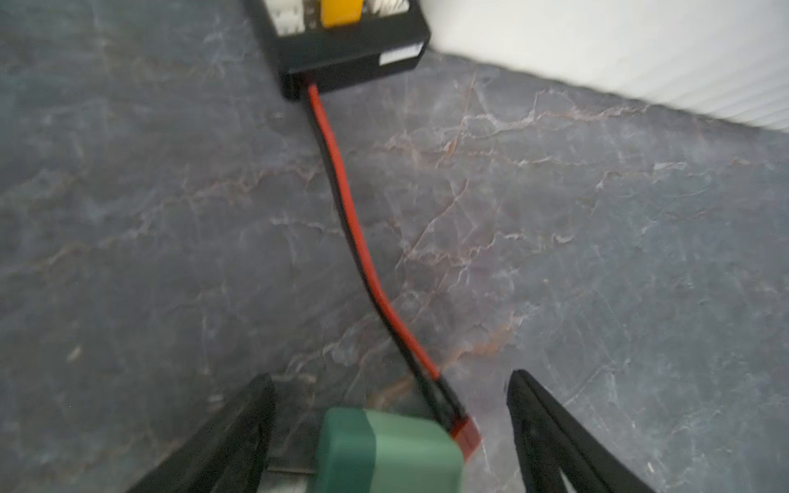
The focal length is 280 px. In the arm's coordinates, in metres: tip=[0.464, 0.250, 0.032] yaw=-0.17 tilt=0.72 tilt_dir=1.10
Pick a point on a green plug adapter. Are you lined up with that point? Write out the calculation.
Green plug adapter: at (384, 452)
Going straight down, the gripper lands at: (379, 383)
Offset right in the image ≈ -0.004 m
Offset up in the image ≈ -0.012 m
Image right, in the arm's axes = (cos(yaw), sin(yaw)) = (cos(-0.17), sin(-0.17)) = (0.986, -0.169)
Image up, in the arm's axes = (-sin(yaw), cos(yaw)) = (0.169, 0.986)
Move = offset right × image right + offset up × image up = -0.004 × (0.986, -0.169) + (-0.012) × (0.169, 0.986) = (-0.006, -0.011) m
New position = tip + move = (0.464, 0.250) + (-0.006, -0.011) = (0.458, 0.239) m
Distance to move = √((-0.006)² + (-0.011)²) = 0.013 m
Lined up (within 0.02 m)? 0.013 < 0.02, so yes
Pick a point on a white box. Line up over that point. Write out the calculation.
White box: at (618, 42)
Going straight down, the gripper lands at: (379, 383)
Offset right in the image ≈ 0.098 m
Offset up in the image ≈ 0.138 m
Image right, in the arm's axes = (cos(yaw), sin(yaw)) = (cos(-0.17), sin(-0.17)) = (0.986, -0.169)
Image up, in the arm's axes = (-sin(yaw), cos(yaw)) = (0.169, 0.986)
Move = offset right × image right + offset up × image up = 0.098 × (0.986, -0.169) + 0.138 × (0.169, 0.986) = (0.120, 0.120) m
New position = tip + move = (0.464, 0.250) + (0.120, 0.120) = (0.584, 0.370) m
Distance to move = √(0.120² + 0.120²) = 0.170 m
Already lined up (within 0.02 m)? 0.170 ≥ 0.02, so no
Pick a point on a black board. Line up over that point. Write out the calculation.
Black board: at (341, 51)
Going straight down, the gripper lands at: (379, 383)
Offset right in the image ≈ -0.024 m
Offset up in the image ≈ 0.120 m
Image right, in the arm's axes = (cos(yaw), sin(yaw)) = (cos(-0.17), sin(-0.17)) = (0.986, -0.169)
Image up, in the arm's axes = (-sin(yaw), cos(yaw)) = (0.169, 0.986)
Move = offset right × image right + offset up × image up = -0.024 × (0.986, -0.169) + 0.120 × (0.169, 0.986) = (-0.003, 0.122) m
New position = tip + move = (0.464, 0.250) + (-0.003, 0.122) = (0.461, 0.372) m
Distance to move = √((-0.003)² + 0.122²) = 0.122 m
Already lined up (within 0.02 m)? 0.122 ≥ 0.02, so no
